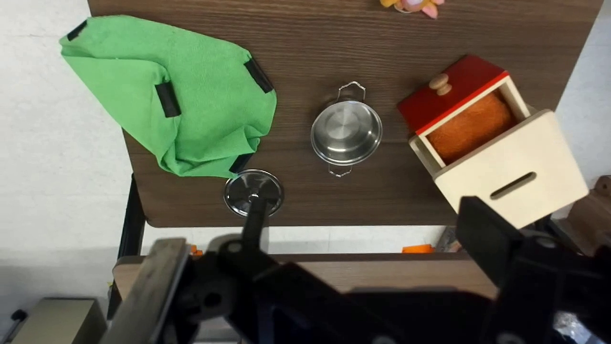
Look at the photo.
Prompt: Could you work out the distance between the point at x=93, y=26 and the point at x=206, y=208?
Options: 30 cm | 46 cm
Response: 30 cm

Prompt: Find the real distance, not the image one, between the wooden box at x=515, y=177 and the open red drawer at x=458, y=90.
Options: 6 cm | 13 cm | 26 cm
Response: 13 cm

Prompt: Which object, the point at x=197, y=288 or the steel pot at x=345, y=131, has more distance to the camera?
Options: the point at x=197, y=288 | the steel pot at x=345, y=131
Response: the steel pot at x=345, y=131

